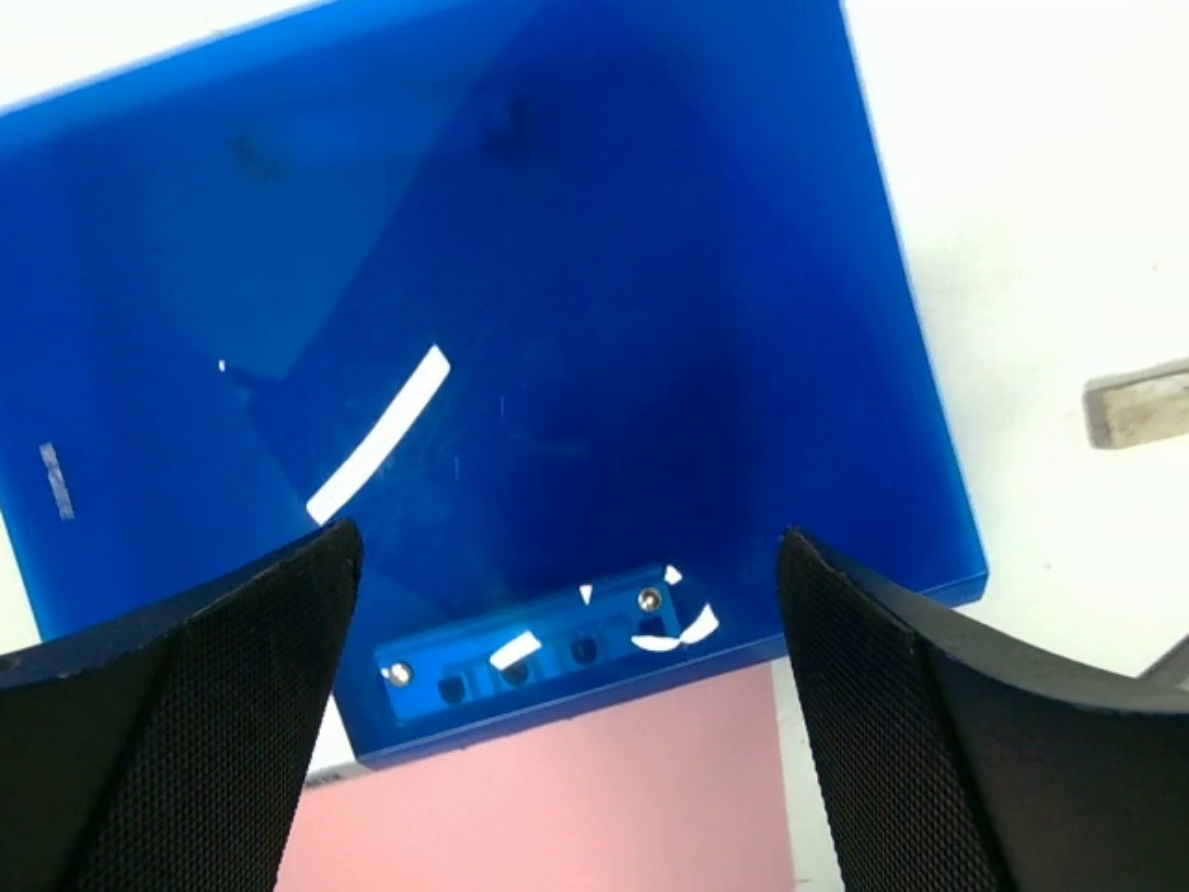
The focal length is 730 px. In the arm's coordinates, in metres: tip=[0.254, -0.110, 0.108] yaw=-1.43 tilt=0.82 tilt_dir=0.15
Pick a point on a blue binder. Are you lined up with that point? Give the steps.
Blue binder: at (558, 279)
Going straight down, the gripper lands at: (578, 488)
Gap right in the picture ≈ -0.007 m
Gap up in the picture ≈ 0.069 m
Picture right, in the arm's axes = (cos(yaw), sin(yaw)) = (cos(-1.43), sin(-1.43)) = (0.140, -0.990)
Picture up, in the arm's axes = (-sin(yaw), cos(yaw)) = (0.990, 0.140)
Move = gap right × picture right + gap up × picture up = -0.007 × (0.140, -0.990) + 0.069 × (0.990, 0.140) = (0.067, 0.017) m
Target = tip + move = (0.254, -0.110) + (0.067, 0.017) = (0.321, -0.093) m
Length of the move = √(0.067² + 0.017²) = 0.069 m
Lined up (within 0.02 m)? 0.069 ≥ 0.02, so no
